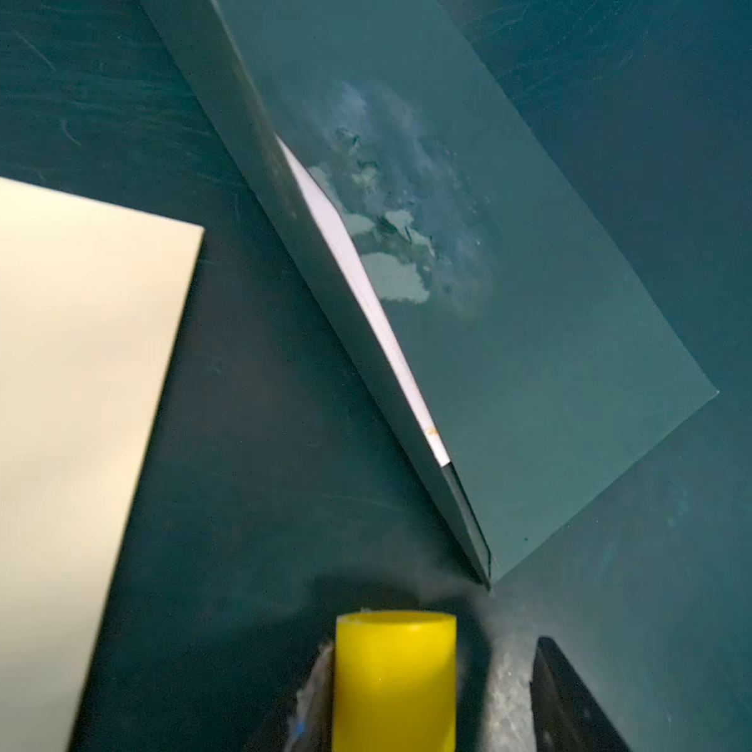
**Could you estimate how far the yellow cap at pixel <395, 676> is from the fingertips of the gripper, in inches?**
0.7 in

